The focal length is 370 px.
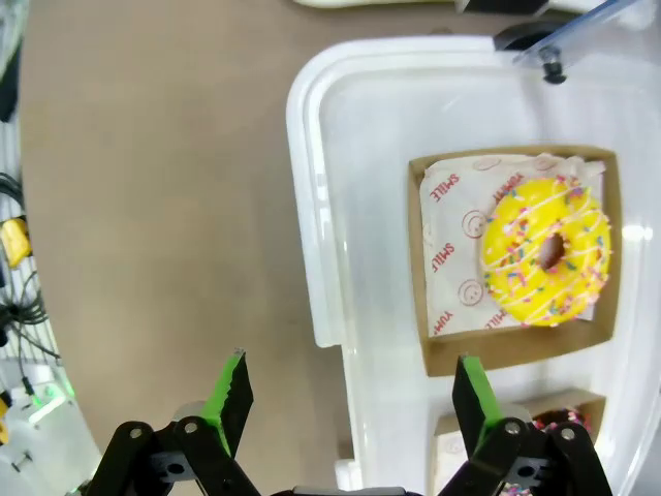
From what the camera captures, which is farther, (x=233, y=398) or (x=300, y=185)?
(x=300, y=185)

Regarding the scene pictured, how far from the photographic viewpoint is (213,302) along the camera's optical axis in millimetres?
255

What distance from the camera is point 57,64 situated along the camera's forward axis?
0.224 m

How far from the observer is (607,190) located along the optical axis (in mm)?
192

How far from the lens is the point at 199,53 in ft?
0.720

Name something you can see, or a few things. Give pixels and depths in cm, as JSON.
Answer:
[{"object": "yellow sprinkled donut", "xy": [547, 252], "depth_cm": 21.0}]

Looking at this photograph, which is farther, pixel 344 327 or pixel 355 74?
pixel 344 327

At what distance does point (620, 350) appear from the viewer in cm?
23.8

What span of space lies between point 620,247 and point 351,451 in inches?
9.86

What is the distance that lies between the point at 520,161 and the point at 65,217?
33.6 centimetres

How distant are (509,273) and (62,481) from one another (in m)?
0.580

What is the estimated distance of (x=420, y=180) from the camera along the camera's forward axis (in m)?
0.219

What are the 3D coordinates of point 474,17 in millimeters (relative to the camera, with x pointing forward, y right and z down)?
(201, 96, -160)

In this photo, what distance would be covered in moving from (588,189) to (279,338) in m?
0.227

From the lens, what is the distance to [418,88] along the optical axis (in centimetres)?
20.6

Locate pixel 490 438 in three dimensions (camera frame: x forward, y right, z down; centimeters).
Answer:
(8.3, 4.1, 4.7)

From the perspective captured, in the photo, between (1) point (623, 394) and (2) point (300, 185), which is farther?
(1) point (623, 394)

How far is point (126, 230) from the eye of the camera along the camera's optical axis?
0.816 ft
